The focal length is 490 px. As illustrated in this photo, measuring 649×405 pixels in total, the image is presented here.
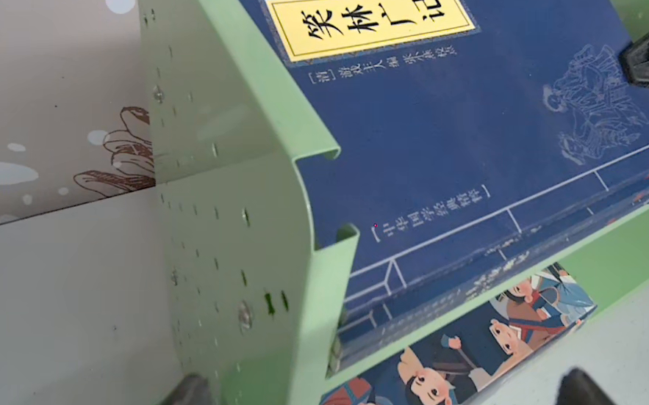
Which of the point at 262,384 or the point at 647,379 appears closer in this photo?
the point at 262,384

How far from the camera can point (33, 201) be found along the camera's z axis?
55.5 centimetres

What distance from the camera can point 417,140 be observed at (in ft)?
0.587

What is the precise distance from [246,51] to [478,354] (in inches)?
9.89

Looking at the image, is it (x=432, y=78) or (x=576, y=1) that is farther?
(x=576, y=1)

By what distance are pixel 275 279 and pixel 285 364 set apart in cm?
2.7

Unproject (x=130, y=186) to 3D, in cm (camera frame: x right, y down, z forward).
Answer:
(-21.4, -2.3, 59.5)

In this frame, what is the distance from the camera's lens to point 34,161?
0.525 m

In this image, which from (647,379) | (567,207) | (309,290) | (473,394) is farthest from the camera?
(647,379)

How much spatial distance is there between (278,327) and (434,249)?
5.3cm

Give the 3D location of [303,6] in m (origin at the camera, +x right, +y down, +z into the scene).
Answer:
(-0.008, -0.074, 0.191)

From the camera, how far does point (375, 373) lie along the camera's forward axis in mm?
308

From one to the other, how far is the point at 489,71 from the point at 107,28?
15.34 inches

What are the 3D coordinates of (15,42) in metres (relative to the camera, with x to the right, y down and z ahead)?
(-0.261, -0.132, 0.442)

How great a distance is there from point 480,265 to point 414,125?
5.2 centimetres

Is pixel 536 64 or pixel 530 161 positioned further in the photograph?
pixel 536 64

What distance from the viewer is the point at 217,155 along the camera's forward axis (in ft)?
0.583

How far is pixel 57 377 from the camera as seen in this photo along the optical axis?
45.3 centimetres

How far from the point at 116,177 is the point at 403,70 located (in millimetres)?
465

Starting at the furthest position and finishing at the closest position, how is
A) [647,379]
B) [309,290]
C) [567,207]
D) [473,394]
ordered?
[647,379] → [473,394] → [567,207] → [309,290]

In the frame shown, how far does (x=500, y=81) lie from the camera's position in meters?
0.199

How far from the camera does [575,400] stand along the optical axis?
88mm

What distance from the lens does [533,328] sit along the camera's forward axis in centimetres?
33.4
